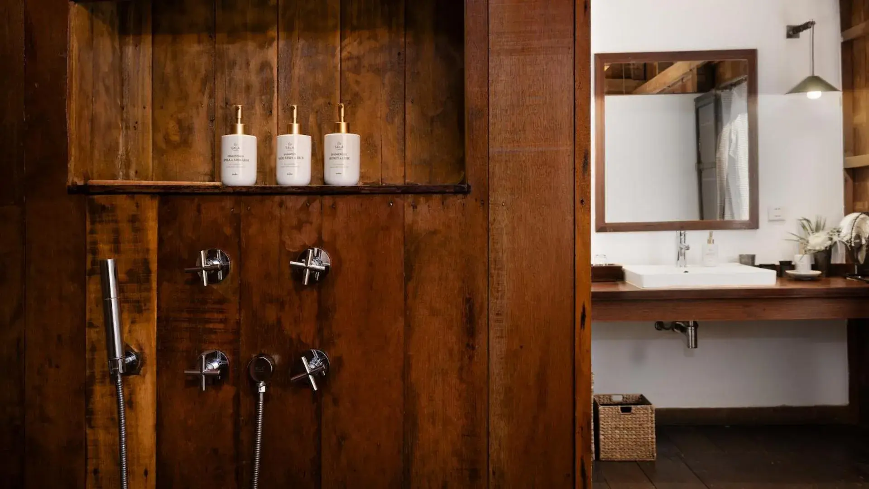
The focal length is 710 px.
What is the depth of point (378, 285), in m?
1.623
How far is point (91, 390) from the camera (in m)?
1.651
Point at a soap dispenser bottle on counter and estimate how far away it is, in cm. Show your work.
Location: (341, 154)
Edge pixels: (341, 184), (342, 103)
Apparent span = sqrt((342 - 341)^2 + (184 - 103)^2) = 81 px
Actual span: about 18.6 cm
Distance = focal length * actual span / apparent span = 710 * 18.6 / 81 = 163.0 cm
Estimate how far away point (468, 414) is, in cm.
161.7
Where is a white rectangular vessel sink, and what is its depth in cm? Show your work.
Location: (697, 275)
Edge pixels: (626, 275), (775, 277)
Apparent span = sqrt((775 - 626)^2 + (277 - 275)^2) = 149 px
Actual span: about 56.9 cm
Distance = focal length * actual span / apparent span = 710 * 56.9 / 149 = 271.1 cm
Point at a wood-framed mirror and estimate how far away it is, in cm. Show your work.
Location: (676, 140)
Edge pixels: (667, 230), (683, 51)
Apparent span = sqrt((683 - 667)^2 + (230 - 51)^2) = 180 px
Actual span: about 79.0 cm
Distance = focal length * actual span / apparent span = 710 * 79.0 / 180 = 311.6 cm
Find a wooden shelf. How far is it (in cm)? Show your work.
Location: (252, 190)
Edge pixels: (68, 187), (468, 190)
Apparent span = sqrt((468 - 68)^2 + (190 - 187)^2) = 400 px
Actual span: about 91.8 cm
Distance = focal length * actual span / apparent span = 710 * 91.8 / 400 = 162.9 cm
